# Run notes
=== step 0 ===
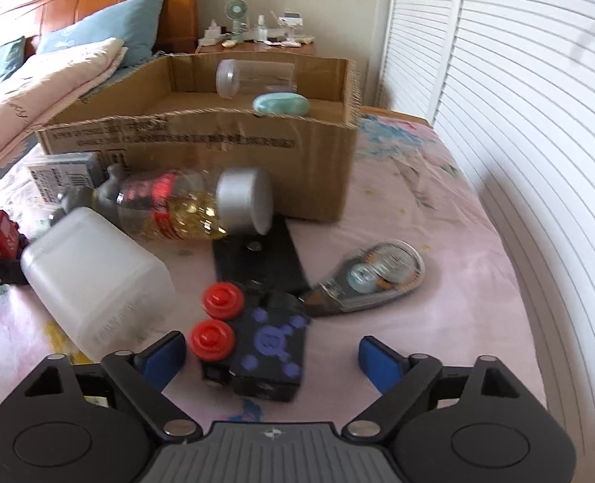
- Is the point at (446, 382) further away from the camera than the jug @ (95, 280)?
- no
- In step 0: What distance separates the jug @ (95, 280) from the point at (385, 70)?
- about 1446mm
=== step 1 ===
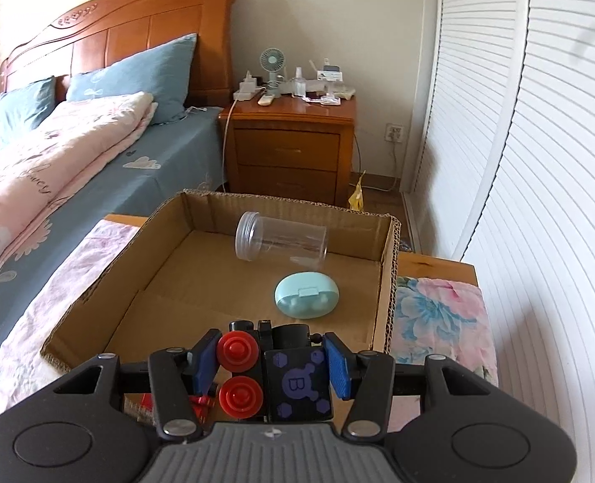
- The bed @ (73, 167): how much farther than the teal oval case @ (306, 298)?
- about 397mm
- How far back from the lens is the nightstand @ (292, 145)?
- about 1050mm
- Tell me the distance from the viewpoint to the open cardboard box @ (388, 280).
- about 254mm
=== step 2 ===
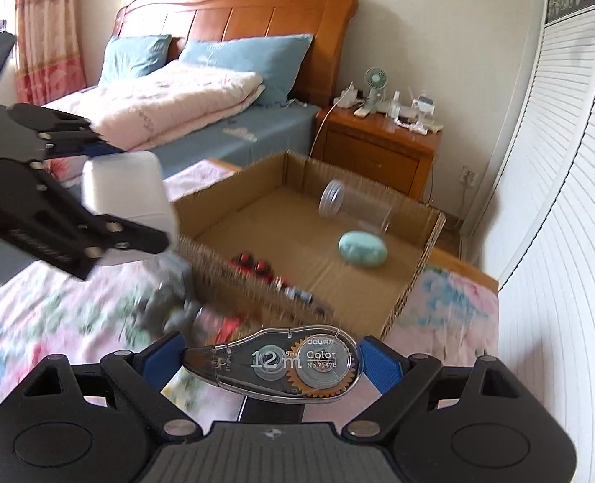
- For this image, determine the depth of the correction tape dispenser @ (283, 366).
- about 121mm
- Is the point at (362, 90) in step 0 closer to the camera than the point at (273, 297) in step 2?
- no
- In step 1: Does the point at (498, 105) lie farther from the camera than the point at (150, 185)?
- no
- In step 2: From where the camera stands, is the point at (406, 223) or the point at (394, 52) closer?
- the point at (406, 223)
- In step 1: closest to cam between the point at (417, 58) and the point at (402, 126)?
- the point at (417, 58)
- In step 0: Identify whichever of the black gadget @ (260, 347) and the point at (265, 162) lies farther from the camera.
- the point at (265, 162)
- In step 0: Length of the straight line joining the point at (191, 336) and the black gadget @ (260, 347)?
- about 30mm
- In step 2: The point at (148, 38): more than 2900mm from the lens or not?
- no
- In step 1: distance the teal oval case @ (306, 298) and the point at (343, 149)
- about 853mm
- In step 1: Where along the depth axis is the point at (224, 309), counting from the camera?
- about 287mm
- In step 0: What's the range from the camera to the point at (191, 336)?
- about 122mm
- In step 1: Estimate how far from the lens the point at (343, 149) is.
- about 1029mm
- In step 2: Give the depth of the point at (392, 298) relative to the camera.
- about 321mm
